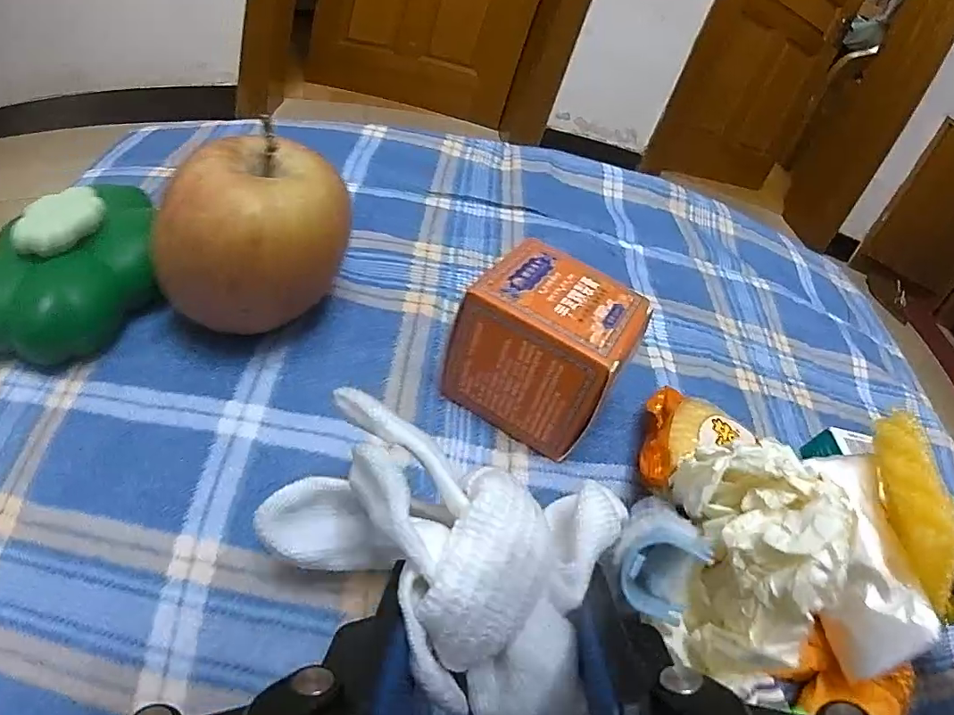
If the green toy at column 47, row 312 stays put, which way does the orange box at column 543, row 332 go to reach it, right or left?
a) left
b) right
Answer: a) left
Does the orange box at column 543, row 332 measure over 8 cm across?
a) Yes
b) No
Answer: b) No
